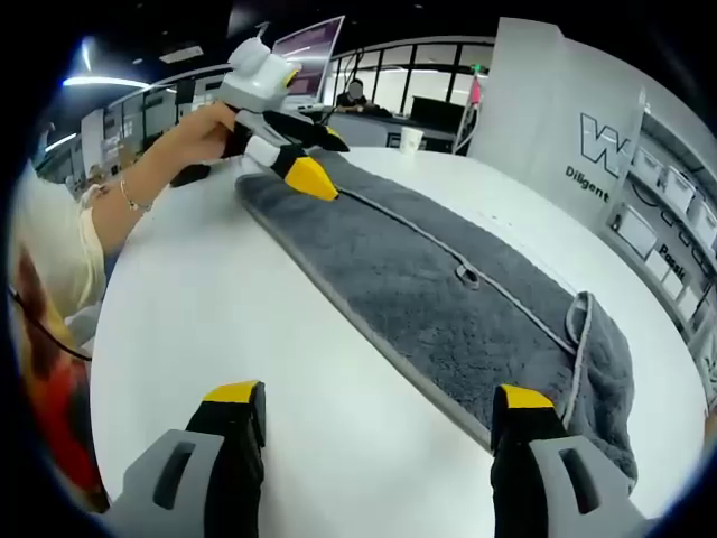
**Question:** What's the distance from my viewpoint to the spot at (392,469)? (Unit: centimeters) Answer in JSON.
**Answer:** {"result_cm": 10.1}

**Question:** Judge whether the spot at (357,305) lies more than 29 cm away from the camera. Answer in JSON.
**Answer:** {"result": false}

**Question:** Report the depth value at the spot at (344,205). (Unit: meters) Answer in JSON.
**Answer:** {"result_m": 0.307}

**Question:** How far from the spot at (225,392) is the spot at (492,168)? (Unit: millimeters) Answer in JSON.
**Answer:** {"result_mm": 1102}

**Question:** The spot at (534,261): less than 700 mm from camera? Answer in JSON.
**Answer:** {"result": true}

